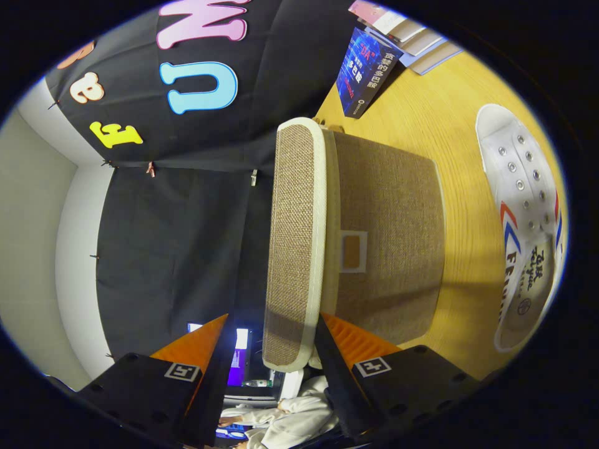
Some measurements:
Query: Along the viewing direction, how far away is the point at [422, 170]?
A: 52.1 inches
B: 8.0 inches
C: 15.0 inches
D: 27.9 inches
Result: B
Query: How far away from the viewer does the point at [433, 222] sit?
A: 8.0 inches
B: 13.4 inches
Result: A
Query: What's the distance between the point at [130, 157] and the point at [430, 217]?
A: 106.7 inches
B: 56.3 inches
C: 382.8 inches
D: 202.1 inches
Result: B
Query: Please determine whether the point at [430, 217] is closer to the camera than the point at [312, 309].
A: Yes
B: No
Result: B
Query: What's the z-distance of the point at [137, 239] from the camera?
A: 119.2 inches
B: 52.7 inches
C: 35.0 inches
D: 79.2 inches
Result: C
